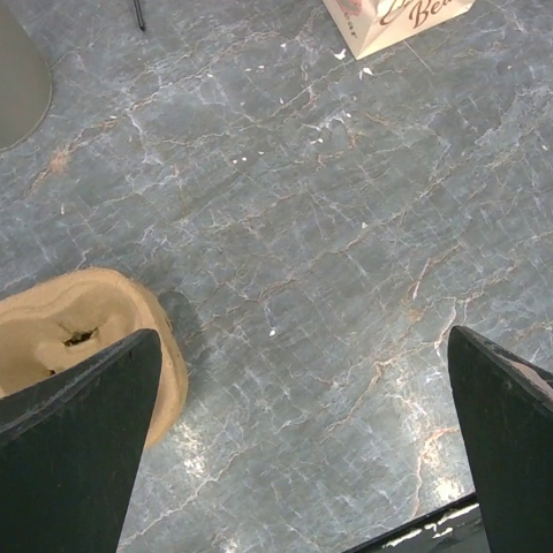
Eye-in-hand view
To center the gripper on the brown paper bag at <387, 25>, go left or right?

Right.

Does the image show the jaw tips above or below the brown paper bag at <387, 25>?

Below.

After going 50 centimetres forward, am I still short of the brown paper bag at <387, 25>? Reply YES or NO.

NO.

